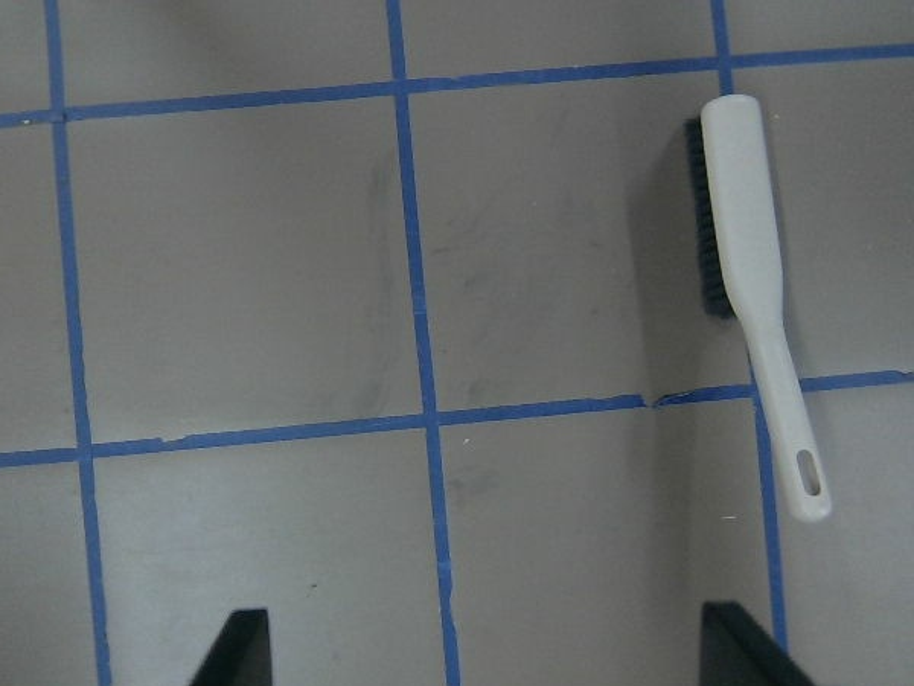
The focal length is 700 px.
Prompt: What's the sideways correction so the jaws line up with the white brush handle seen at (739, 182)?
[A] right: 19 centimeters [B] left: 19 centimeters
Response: [A]

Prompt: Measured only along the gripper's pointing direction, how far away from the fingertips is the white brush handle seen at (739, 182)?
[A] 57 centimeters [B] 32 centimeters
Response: [B]

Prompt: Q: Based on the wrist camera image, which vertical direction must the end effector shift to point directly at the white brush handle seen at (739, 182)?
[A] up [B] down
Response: [A]

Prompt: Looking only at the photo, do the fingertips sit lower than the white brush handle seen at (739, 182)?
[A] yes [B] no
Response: [A]

